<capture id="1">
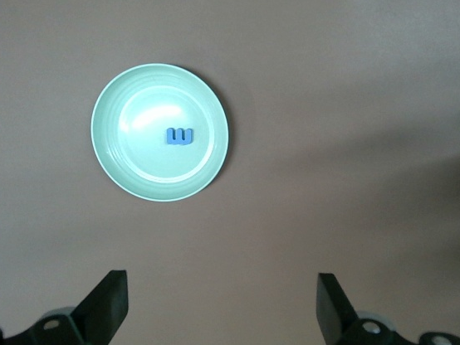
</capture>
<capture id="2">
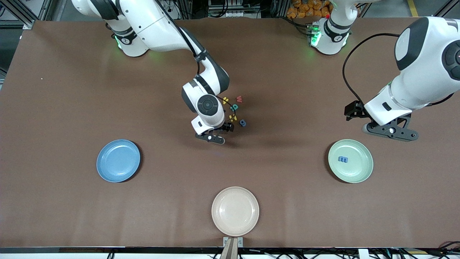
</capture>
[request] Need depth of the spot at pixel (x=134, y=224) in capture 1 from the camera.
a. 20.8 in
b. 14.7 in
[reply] a.
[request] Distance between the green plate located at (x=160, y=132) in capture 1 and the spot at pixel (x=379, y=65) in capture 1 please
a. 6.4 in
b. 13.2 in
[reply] b.
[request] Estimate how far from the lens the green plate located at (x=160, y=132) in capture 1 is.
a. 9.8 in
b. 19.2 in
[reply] b.
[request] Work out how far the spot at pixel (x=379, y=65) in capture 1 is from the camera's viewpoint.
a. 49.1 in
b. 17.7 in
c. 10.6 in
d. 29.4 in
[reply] b.
